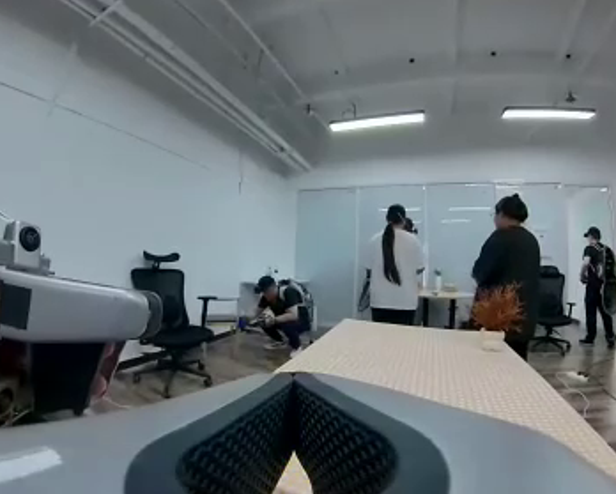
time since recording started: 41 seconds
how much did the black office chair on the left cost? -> can't tell from the photo
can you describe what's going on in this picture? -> a gripper points out over a long light table in a white-walled room with office chairs and glass panels, where a few people are standing and one is crouching near the wall.
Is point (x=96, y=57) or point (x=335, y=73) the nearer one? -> Should be point (x=96, y=57).
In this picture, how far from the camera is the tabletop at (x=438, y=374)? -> It's 76 centimeters away.
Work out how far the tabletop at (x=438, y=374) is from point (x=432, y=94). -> Looks like 404 centimeters.
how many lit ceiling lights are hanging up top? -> there are two lit lights on the ceiling.
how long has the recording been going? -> 41 seconds
